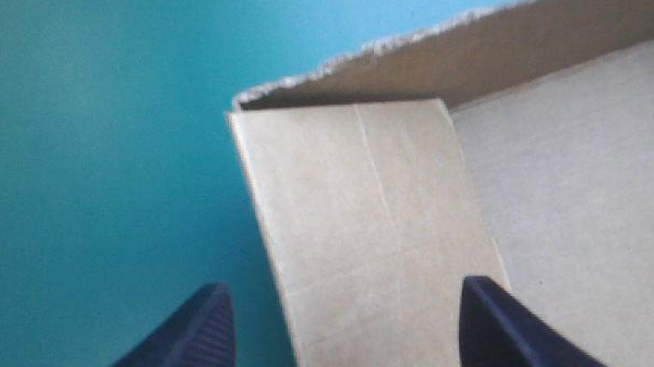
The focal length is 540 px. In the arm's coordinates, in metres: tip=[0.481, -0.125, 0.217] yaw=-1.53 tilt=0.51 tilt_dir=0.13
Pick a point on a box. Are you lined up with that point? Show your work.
Box: at (510, 144)
Going straight down, the gripper lands at: (358, 286)
Offset right in the picture ≈ 0.071 m
Offset up in the picture ≈ 0.062 m
Picture right, in the arm's axes = (cos(yaw), sin(yaw)) = (cos(-1.53), sin(-1.53)) = (0.041, -0.999)
Picture up, in the arm's axes = (-sin(yaw), cos(yaw)) = (0.999, 0.041)
Move = offset right × picture right + offset up × picture up = 0.071 × (0.041, -0.999) + 0.062 × (0.999, 0.041) = (0.065, -0.068) m
Target = tip + move = (0.481, -0.125) + (0.065, -0.068) = (0.546, -0.193) m
Length of the move = √(0.065² + (-0.068)²) = 0.094 m
Lined up (within 0.02 m)? 0.094 ≥ 0.02, so no
